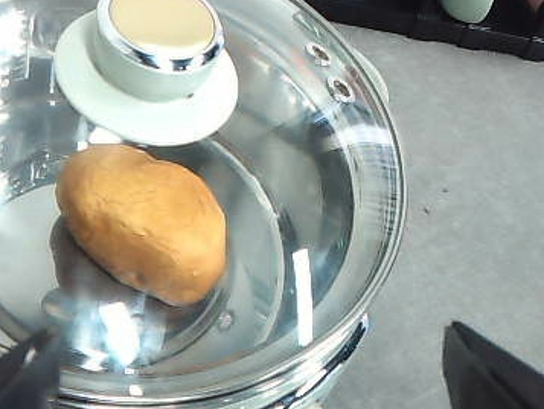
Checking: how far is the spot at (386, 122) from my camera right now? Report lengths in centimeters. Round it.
33 centimeters
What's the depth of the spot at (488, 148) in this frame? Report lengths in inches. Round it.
23 inches
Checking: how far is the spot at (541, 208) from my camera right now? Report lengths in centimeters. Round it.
56 centimeters
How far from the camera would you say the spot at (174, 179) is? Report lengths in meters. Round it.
0.33 meters
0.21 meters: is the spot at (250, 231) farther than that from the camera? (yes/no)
Yes
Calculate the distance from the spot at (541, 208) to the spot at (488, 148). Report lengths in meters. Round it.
0.07 meters
